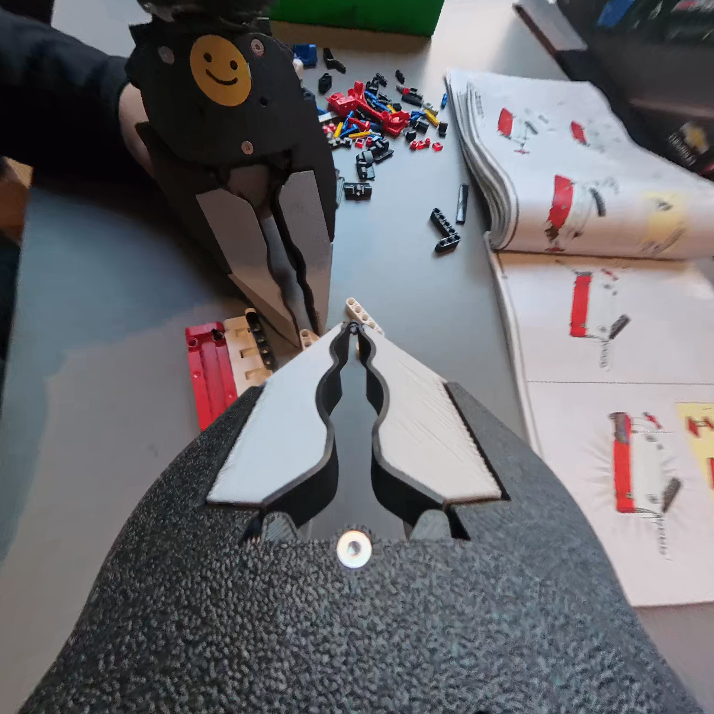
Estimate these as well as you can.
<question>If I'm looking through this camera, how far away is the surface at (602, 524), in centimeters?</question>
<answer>The depth is 18.6 centimeters.</answer>
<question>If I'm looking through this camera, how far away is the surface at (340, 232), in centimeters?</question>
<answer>The depth is 25.4 centimeters.</answer>
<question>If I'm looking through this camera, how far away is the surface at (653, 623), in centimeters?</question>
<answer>The depth is 17.0 centimeters.</answer>
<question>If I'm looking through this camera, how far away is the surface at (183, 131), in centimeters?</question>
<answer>The depth is 13.8 centimeters.</answer>
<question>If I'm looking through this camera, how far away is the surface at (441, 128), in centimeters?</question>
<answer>The depth is 31.2 centimeters.</answer>
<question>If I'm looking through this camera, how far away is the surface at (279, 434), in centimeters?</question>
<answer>The depth is 7.8 centimeters.</answer>
